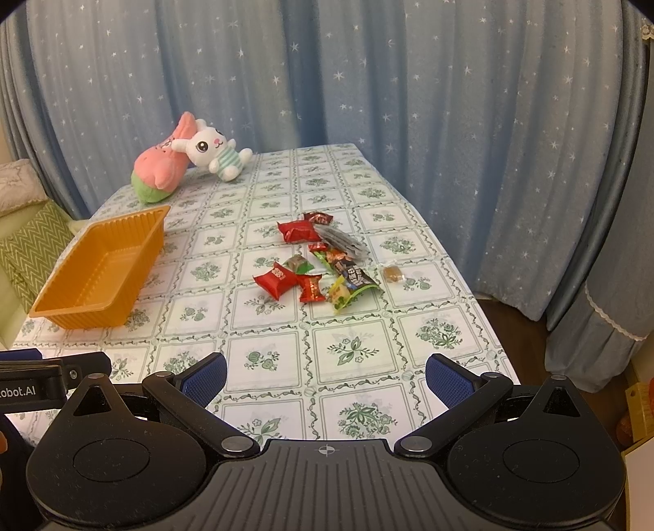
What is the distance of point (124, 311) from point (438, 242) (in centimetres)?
48.7

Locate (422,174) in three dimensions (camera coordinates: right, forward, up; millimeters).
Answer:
(318, 935, 360)

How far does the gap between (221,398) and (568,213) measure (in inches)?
47.86

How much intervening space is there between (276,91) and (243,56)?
19.6 centimetres

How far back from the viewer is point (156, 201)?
0.672 meters

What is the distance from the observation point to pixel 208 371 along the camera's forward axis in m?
0.106

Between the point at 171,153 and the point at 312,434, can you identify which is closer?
the point at 312,434

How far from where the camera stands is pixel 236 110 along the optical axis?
85.6 centimetres

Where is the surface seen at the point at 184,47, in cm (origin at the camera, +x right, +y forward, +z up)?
(-45.0, 67.8, 74.9)

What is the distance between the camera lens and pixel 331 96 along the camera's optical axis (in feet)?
2.642

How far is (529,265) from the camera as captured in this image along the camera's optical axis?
1.099 meters

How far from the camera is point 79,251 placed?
452 millimetres

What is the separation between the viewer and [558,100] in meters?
0.654

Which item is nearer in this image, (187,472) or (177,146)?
(187,472)

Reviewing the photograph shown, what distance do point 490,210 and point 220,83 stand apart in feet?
3.418

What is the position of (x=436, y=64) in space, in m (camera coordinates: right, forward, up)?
(0.319, 0.675, 0.631)

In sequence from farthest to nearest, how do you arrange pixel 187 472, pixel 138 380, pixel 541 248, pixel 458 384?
pixel 541 248 → pixel 138 380 → pixel 458 384 → pixel 187 472

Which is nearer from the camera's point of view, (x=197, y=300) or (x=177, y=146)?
(x=197, y=300)

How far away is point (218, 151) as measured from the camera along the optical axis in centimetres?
66.0

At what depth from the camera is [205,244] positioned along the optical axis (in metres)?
0.510

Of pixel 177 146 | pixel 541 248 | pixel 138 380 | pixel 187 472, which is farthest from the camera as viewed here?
pixel 541 248

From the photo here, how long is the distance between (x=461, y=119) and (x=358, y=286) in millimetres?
724

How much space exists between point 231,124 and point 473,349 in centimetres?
95.9
